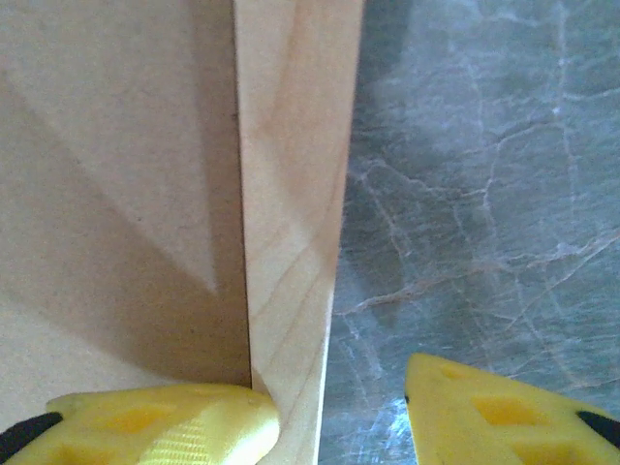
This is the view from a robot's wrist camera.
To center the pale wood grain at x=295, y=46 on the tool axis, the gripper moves 0.3 centimetres to the left and 7.2 centimetres up.
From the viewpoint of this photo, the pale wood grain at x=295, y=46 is 5.7 centimetres away.
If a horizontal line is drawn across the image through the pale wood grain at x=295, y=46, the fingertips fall below it.
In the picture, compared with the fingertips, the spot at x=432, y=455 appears lower.
